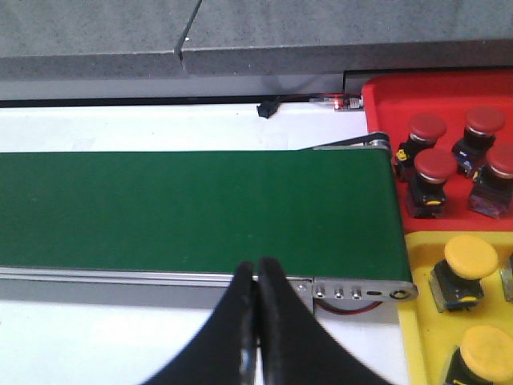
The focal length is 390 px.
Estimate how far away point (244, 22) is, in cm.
56.0
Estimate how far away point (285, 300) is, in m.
0.088
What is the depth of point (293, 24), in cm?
54.0
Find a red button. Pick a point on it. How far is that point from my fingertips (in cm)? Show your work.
Where the fingertips would meet: pixel (261, 290), depth ~ 11.7 cm
Red button: pixel (428, 126), depth ~ 40.5 cm
Ahead = object depth - fingertip depth = 40.5 - 11.7 = 28.8 cm
Right of the fingertips ~ 17.3 cm
Down from the fingertips ~ -9.1 cm
Straight-line distance = sqrt(ahead**2 + right**2 + down**2) = sqrt(28.8**2 + 17.3**2 + (-9.1)**2) = 34.8 cm
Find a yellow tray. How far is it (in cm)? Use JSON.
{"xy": [431, 333], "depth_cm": 34.3}
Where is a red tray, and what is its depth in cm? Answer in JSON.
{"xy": [394, 98], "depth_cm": 54.6}
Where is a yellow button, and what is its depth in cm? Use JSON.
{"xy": [470, 257], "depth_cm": 30.3}
